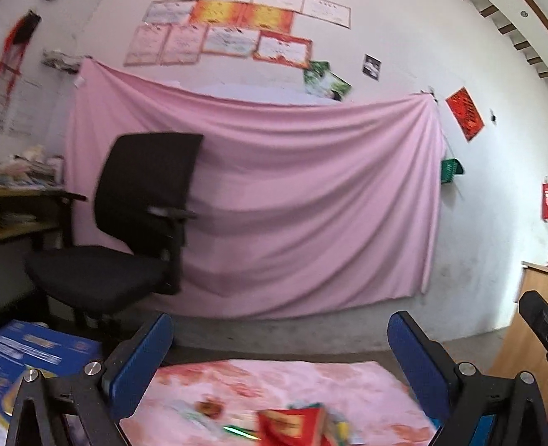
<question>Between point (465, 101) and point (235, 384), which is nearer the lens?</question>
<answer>point (235, 384)</answer>
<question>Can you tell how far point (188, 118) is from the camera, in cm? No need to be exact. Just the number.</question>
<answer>95</answer>
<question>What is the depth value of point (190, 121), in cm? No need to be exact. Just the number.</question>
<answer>95</answer>
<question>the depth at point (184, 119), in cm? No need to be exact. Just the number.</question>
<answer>94</answer>
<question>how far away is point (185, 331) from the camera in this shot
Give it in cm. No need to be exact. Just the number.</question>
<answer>110</answer>
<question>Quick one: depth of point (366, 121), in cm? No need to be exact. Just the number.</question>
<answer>109</answer>
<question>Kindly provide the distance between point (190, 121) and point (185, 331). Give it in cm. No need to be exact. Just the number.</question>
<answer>95</answer>
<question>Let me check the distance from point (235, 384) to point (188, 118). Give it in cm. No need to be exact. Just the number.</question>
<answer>97</answer>
